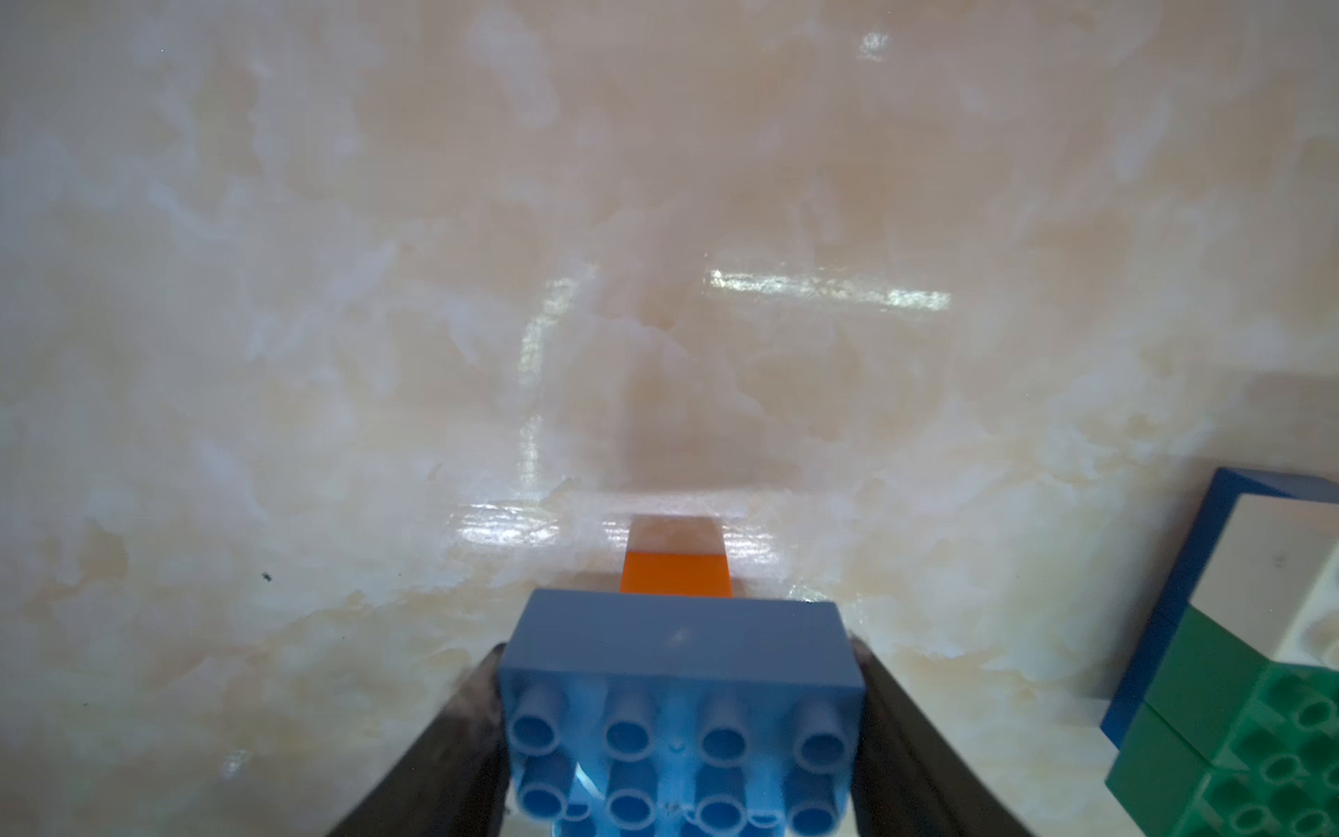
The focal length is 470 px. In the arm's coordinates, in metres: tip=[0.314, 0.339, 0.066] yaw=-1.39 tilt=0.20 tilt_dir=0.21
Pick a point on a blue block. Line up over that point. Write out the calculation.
Blue block: at (681, 707)
Where the gripper would land: (669, 680)
Gap right in the image ~ 0.002 m
Gap up in the image ~ 0.012 m (measured in the arm's xy plane; from this camera angle, the point appears below the landing spot)
Image right, in the arm's axes = (cos(yaw), sin(yaw)) = (cos(-1.39), sin(-1.39)) = (0.180, -0.984)
Image up, in the arm's axes = (-sin(yaw), cos(yaw)) = (0.984, 0.180)
Move = gap right * image right + gap up * image up = 0.002 * (0.180, -0.984) + 0.012 * (0.984, 0.180) = (0.012, 0.000) m
Goal = tip + move = (0.314, 0.339) + (0.012, 0.000) = (0.326, 0.339) m
Distance to move = sqrt(0.012**2 + 0.000**2) = 0.012 m
Lined up before moving (within 0.02 m)? 0.012 < 0.02, so yes
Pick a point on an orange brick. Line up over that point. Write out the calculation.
Orange brick: at (657, 573)
Where the gripper would land: (669, 680)
Gap right in the image ~ -0.003 m
Gap up in the image ~ -0.006 m (measured in the arm's xy plane; from this camera angle, the point appears above the landing spot)
Image right, in the arm's axes = (cos(yaw), sin(yaw)) = (cos(-1.39), sin(-1.39)) = (0.180, -0.984)
Image up, in the arm's axes = (-sin(yaw), cos(yaw)) = (0.984, 0.180)
Move = gap right * image right + gap up * image up = -0.003 * (0.180, -0.984) + (-0.006) * (0.984, 0.180) = (-0.006, 0.002) m
Goal = tip + move = (0.314, 0.339) + (-0.006, 0.002) = (0.308, 0.341) m
Distance to move = sqrt((-0.006)**2 + 0.002**2) = 0.006 m
Lined up before moving (within 0.02 m)? 0.006 < 0.02, so yes
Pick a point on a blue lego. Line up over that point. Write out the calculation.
Blue lego: at (1151, 652)
Where the gripper would land: (669, 680)
Gap right in the image ~ 0.157 m
Gap up in the image ~ -0.036 m (measured in the arm's xy plane; from this camera angle, the point appears above the landing spot)
Image right, in the arm's axes = (cos(yaw), sin(yaw)) = (cos(-1.39), sin(-1.39)) = (0.180, -0.984)
Image up, in the arm's axes = (-sin(yaw), cos(yaw)) = (0.984, 0.180)
Move = gap right * image right + gap up * image up = 0.157 * (0.180, -0.984) + (-0.036) * (0.984, 0.180) = (-0.007, -0.161) m
Goal = tip + move = (0.314, 0.339) + (-0.007, -0.161) = (0.307, 0.178) m
Distance to move = sqrt((-0.007)**2 + (-0.161)**2) = 0.161 m
Lined up before moving (within 0.02 m)? 0.161 >= 0.02, so no
